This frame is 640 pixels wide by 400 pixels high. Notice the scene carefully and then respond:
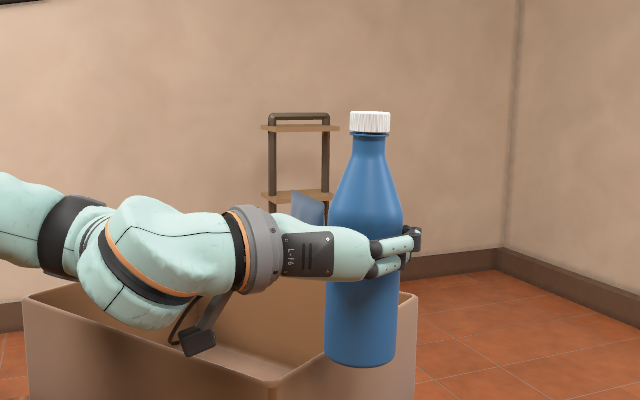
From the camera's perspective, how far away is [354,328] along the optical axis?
0.521m

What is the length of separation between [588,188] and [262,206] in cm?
165.5

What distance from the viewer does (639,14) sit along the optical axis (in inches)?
109.31

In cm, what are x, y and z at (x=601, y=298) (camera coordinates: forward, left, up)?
(298.4, -137.4, -48.1)

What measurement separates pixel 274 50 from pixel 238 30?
198 mm

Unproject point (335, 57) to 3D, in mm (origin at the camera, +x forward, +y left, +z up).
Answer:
(3093, -78, 721)

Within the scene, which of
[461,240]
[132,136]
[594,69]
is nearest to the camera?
[132,136]

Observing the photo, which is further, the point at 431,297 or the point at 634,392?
the point at 431,297

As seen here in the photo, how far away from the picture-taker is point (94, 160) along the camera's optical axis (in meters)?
2.724

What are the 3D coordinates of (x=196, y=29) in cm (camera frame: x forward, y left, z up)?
(280.2, 56.6, 78.1)

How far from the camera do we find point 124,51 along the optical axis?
269.7 cm

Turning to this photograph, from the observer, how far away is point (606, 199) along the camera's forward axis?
9.864ft

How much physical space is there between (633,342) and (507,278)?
94.4cm

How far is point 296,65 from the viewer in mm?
3019

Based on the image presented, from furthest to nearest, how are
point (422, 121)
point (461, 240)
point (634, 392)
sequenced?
point (461, 240)
point (422, 121)
point (634, 392)

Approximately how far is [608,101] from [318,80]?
1.415 meters

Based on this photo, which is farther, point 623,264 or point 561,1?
point 561,1

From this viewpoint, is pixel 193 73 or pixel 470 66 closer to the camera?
pixel 193 73

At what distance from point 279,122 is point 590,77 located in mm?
1567

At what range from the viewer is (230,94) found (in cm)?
291.4

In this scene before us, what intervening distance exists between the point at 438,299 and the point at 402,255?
2.770m

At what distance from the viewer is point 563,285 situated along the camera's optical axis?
3208 mm

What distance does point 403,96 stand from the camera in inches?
129.32
